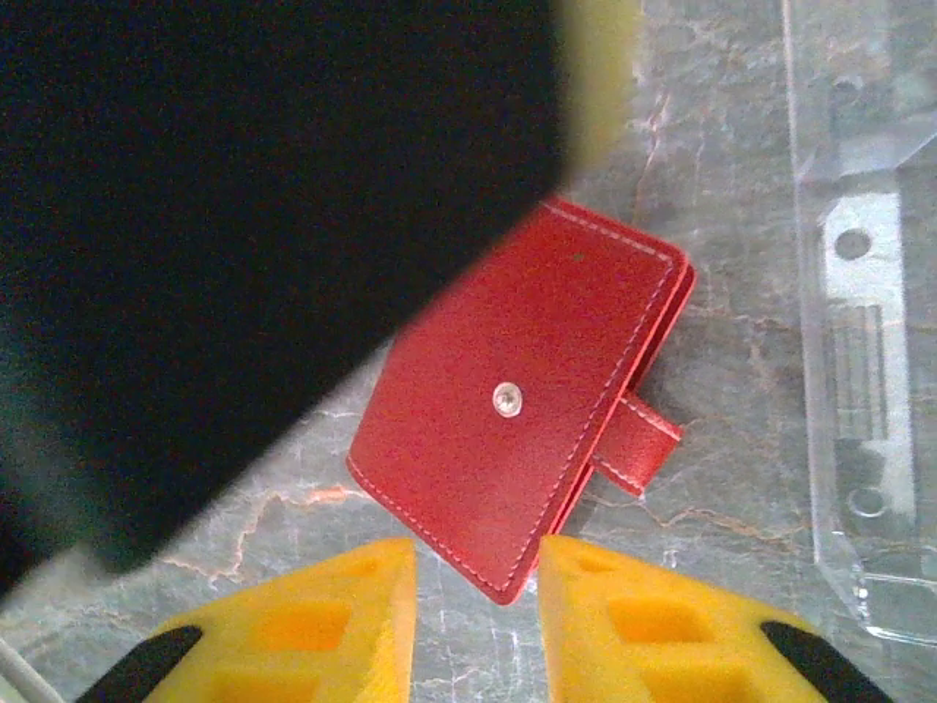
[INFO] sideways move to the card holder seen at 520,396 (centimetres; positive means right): 1.2
